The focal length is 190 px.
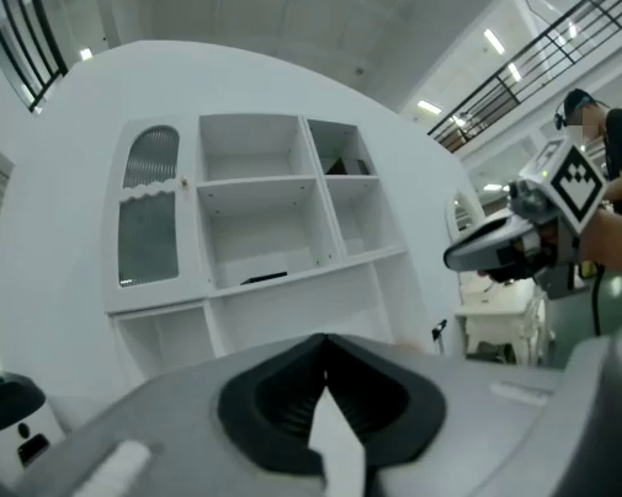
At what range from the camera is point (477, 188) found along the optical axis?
358.7cm

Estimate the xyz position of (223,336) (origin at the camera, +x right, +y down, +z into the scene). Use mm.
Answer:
(-268, 271, 515)

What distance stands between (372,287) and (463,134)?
4357 mm

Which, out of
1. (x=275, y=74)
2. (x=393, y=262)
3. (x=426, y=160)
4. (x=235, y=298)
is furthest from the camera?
(x=426, y=160)

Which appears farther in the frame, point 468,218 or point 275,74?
point 468,218

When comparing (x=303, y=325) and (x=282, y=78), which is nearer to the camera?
(x=303, y=325)

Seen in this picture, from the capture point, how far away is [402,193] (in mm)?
1142

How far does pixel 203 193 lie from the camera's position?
21.56 inches

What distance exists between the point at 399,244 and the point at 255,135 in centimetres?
79.5

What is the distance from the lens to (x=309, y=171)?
68.5cm

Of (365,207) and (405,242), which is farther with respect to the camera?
(365,207)

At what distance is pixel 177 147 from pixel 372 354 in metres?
0.746

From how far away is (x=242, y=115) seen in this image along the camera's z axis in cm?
62.9

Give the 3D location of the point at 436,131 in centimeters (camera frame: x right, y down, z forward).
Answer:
(276.5, -259.8, 320.2)

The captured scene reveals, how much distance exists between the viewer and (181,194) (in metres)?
0.477

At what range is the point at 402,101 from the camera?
3.351 m

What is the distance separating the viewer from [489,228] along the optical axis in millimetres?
178

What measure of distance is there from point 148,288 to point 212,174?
0.584m

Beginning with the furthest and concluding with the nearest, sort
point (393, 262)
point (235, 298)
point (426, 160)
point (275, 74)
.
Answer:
1. point (426, 160)
2. point (275, 74)
3. point (393, 262)
4. point (235, 298)

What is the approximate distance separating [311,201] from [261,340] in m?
0.584

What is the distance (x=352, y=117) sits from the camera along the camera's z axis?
1203mm

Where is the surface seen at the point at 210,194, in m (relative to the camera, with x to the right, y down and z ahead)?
(-0.336, -0.177, 0.564)

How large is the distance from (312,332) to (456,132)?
474.7cm
